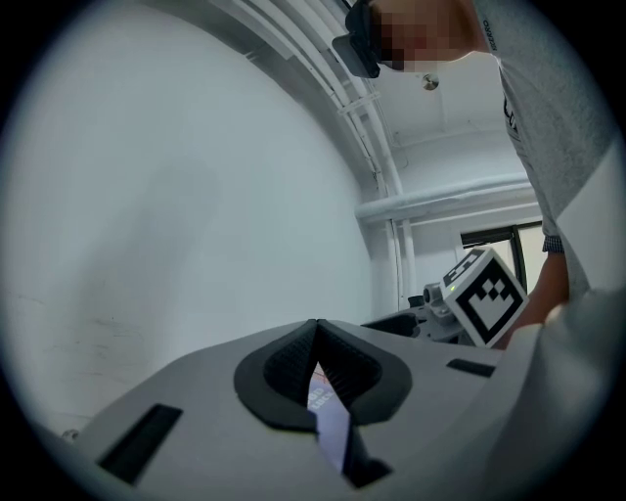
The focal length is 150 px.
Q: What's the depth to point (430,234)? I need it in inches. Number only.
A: 57.8
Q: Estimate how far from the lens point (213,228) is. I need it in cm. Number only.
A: 41.3
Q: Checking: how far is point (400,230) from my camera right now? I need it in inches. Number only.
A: 63.3
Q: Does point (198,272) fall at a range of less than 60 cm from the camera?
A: yep
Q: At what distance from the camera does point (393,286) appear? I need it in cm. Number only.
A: 142.5
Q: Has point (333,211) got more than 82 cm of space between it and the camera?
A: yep
